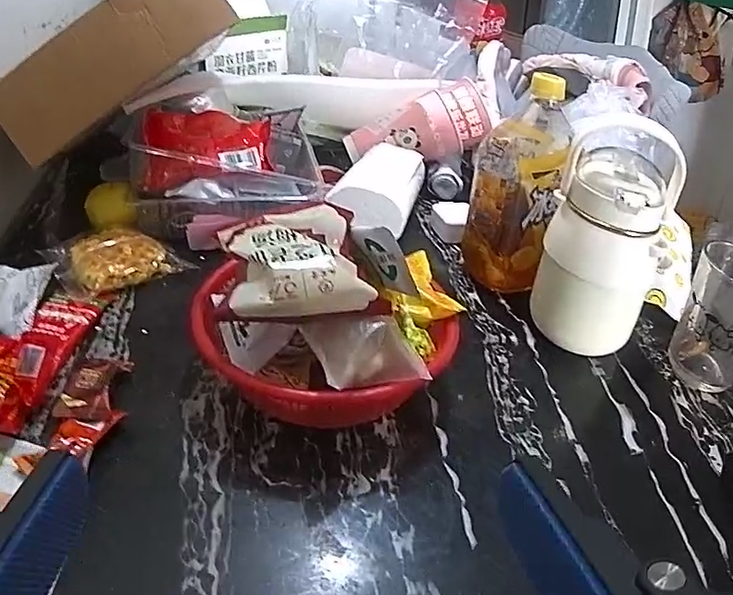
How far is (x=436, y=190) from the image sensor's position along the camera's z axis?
2.230ft

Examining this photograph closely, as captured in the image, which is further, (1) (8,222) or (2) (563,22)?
(2) (563,22)

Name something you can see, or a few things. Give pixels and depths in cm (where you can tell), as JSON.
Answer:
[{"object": "white jug", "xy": [604, 250], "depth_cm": 40.0}, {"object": "cardboard box", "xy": [104, 55], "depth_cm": 42.3}, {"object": "orange drink bottle", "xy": [512, 204], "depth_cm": 47.2}, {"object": "red basket", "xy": [308, 402], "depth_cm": 31.5}, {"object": "glass mug", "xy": [720, 324]}]

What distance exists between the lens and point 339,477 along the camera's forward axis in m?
0.34

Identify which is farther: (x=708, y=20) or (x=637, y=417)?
(x=708, y=20)

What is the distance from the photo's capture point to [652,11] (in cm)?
174.4

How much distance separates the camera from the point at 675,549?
1.004ft

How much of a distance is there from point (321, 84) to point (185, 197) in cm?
18.4

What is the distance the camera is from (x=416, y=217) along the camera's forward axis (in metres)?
0.64

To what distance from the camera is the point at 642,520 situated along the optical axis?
0.33 metres

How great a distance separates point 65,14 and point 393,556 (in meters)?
0.86

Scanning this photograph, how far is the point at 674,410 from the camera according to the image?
0.42m

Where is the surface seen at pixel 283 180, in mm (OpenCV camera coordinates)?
(-82, -117, 558)

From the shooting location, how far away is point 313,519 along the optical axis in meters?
0.31

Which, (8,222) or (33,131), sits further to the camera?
(8,222)

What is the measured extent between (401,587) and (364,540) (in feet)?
0.12

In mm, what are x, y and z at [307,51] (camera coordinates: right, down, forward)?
(-77, -354, 762)

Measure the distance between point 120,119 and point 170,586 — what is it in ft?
1.50
